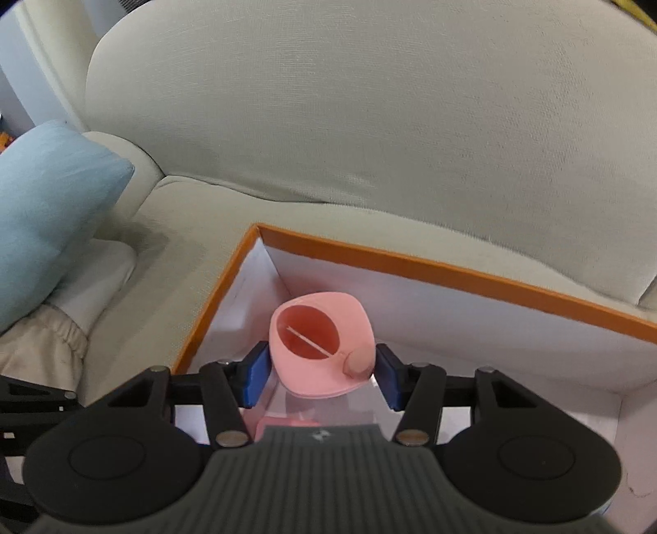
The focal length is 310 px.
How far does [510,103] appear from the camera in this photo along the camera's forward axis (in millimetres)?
157

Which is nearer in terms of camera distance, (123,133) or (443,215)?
(443,215)

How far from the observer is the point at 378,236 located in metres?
0.260

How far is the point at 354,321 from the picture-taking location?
0.135 metres

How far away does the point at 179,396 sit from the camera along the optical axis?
8.6 cm

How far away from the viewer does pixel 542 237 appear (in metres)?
0.205

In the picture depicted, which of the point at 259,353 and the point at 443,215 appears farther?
the point at 443,215

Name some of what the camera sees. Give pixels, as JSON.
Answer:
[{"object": "pink container", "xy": [322, 349]}, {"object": "box", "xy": [451, 269]}, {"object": "light blue pillow", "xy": [49, 197]}]

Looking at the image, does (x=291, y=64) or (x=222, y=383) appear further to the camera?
(x=291, y=64)

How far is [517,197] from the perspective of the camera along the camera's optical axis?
0.196 meters

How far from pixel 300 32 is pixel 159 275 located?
0.937ft

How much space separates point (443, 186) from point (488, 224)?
0.049 metres

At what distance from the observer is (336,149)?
0.784 ft

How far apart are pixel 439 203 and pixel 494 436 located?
8.24 inches

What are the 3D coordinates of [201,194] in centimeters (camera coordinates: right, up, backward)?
(-16.6, 11.3, -35.4)

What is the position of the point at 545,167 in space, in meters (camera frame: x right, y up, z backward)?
(0.156, 0.084, -0.171)

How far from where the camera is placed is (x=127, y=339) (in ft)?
0.897

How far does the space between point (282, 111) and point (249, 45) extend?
7.6 cm
